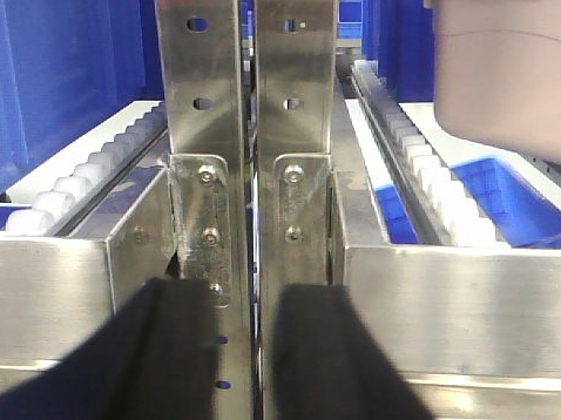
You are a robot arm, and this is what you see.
Prompt: the camera and the spot at pixel (x=100, y=112) more than 27 centimetres apart? Yes or no?
Response: Yes

Prompt: the camera and the spot at pixel (x=89, y=230) more than 10 centimetres apart? Yes or no?
Response: Yes

Prompt: the camera and the bin near (x=529, y=60) more than 60 centimetres apart? Yes or no?
Response: No

Prompt: the camera and the perforated uprights near (x=290, y=72) more than 64 centimetres apart? Yes or no?
Response: No

Prompt: the camera and the spot at pixel (x=265, y=397) more than 50 centimetres apart? Yes or no?
Response: No

Prompt: the camera and the spot at pixel (x=83, y=241) more than 20 centimetres apart? Yes or no?
Response: Yes

